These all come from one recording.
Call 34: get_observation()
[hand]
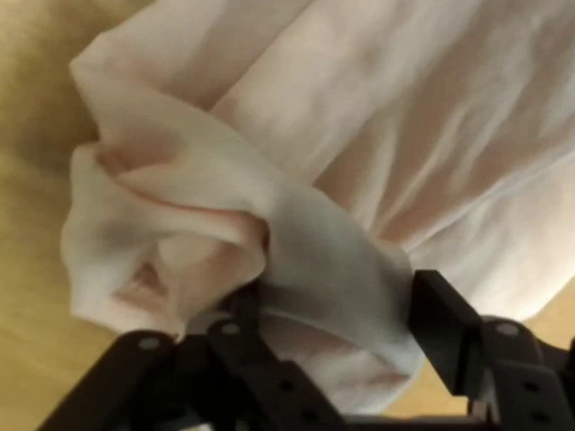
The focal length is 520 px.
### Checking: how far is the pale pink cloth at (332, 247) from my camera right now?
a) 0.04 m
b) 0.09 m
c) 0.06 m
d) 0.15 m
d) 0.15 m

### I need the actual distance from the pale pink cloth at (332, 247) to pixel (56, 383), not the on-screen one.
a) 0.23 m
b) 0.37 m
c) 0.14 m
c) 0.14 m

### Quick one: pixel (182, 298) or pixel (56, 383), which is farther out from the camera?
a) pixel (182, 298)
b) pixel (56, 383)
b) pixel (56, 383)

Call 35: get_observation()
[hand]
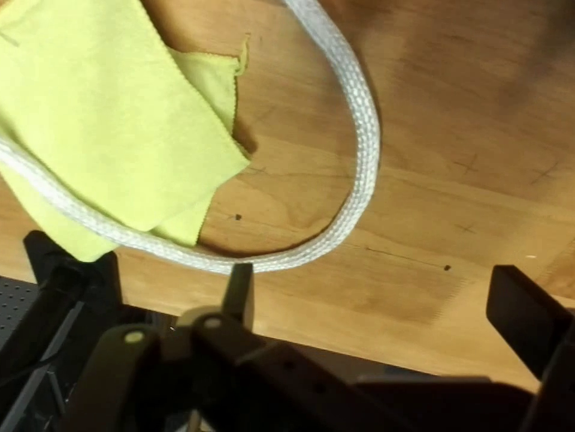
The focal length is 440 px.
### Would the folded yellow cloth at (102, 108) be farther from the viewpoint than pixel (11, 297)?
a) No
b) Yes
a) No

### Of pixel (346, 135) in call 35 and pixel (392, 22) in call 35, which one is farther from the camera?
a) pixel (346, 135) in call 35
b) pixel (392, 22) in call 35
a) pixel (346, 135) in call 35

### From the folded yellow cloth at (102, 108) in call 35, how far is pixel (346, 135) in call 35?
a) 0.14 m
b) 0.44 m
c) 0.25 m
a) 0.14 m

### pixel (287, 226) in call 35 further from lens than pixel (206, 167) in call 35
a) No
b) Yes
b) Yes

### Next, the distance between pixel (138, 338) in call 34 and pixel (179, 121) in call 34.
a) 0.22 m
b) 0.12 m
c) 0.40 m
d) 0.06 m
d) 0.06 m

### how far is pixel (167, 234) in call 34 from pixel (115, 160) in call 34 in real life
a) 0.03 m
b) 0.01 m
a) 0.03 m

